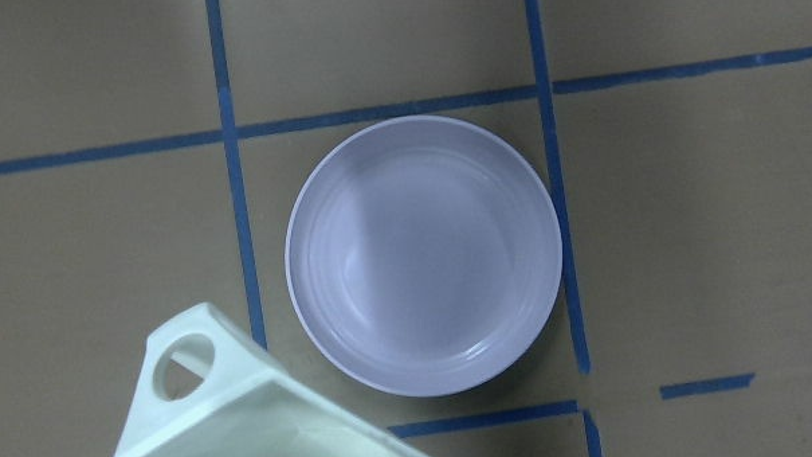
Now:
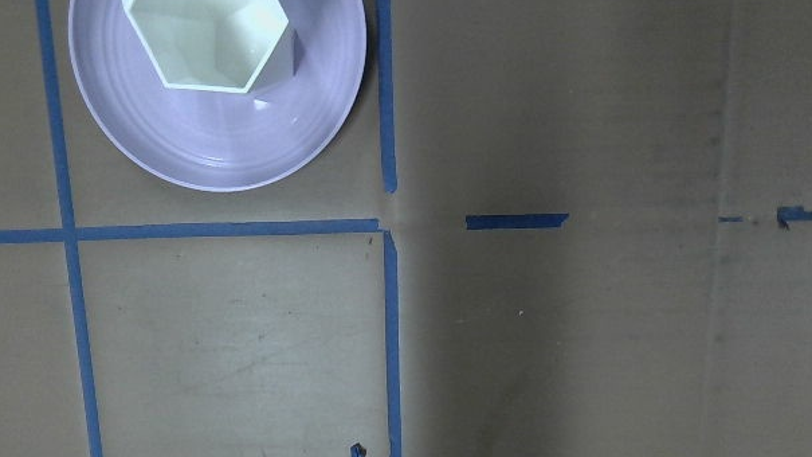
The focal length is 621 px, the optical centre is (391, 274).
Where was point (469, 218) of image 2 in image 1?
[662, 388]
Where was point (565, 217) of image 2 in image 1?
[752, 376]
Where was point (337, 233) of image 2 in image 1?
[539, 419]
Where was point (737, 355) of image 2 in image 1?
out of view
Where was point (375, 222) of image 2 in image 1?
[573, 403]
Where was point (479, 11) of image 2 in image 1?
[646, 203]
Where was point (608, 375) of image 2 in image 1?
out of view
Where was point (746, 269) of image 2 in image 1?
out of view
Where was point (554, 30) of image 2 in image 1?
[714, 211]
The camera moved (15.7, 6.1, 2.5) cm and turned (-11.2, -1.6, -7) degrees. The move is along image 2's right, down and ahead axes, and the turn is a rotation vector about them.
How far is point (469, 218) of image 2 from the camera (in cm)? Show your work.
Same point in image 1: (662, 388)
Lens distortion: small
With the camera's turn undone = (662, 388) rotated by (11.2, 1.6, 7) degrees = (668, 299)
Parallax in x = 668 - 469 = 199 px
Pixels from centre = 668 - 391 = 277 px
Depth = (focal length · move right - pixels from centre · move ahead) / parallax = (621 · 15.7 - 277 · 2.5) / 199 = (9749.7 - 692.5) / 199 = 9057.2 / 199 = 45.5 cm
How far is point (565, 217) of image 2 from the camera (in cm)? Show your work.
Same point in image 1: (752, 376)
Lens distortion: small
With the camera's turn undone = (752, 376) rotated by (11.2, 1.6, 7) degrees = (760, 299)
Parallax in x = 760 - 565 = 195 px
Pixels from centre = 760 - 391 = 369 px
Depth = (focal length · move right - pixels from centre · move ahead) / parallax = (621 · 15.7 - 369 · 2.5) / 195 = (9749.7 - 922.5) / 195 = 8827.2 / 195 = 45.3 cm
